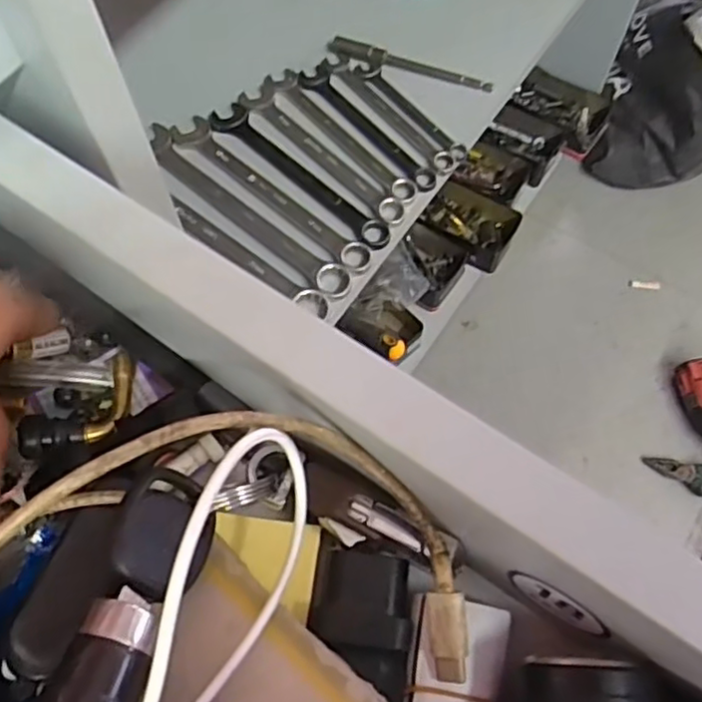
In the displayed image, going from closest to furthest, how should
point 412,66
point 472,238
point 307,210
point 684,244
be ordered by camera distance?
point 307,210
point 412,66
point 472,238
point 684,244

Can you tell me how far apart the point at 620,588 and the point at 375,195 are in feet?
1.432

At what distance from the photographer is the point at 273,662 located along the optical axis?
0.161 meters

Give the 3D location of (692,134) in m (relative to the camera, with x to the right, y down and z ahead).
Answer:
(0.557, -0.353, 1.092)

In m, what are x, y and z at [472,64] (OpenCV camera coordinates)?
(0.113, -0.267, 0.627)

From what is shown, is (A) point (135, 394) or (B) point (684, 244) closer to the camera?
(A) point (135, 394)

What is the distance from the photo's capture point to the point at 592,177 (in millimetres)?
1188

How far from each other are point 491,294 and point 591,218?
0.266 meters

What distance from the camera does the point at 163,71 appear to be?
600mm

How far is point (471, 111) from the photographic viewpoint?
0.583m

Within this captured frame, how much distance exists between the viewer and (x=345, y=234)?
0.516m

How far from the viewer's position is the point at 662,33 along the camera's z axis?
1.055 m

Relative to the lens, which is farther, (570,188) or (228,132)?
(570,188)

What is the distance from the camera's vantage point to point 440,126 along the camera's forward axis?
0.574m

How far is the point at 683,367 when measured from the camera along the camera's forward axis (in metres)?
0.983

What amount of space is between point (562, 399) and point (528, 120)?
0.483 meters

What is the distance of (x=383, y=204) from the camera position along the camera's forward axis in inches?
20.82

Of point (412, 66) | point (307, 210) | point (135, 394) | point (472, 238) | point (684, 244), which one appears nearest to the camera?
point (135, 394)

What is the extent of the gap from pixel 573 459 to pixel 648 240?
0.436 metres

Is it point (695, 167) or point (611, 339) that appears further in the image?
point (695, 167)

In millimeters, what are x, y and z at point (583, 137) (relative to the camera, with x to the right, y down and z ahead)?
(357, -327, 1026)

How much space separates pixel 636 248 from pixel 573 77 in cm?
30.9

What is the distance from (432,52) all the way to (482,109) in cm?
9.6
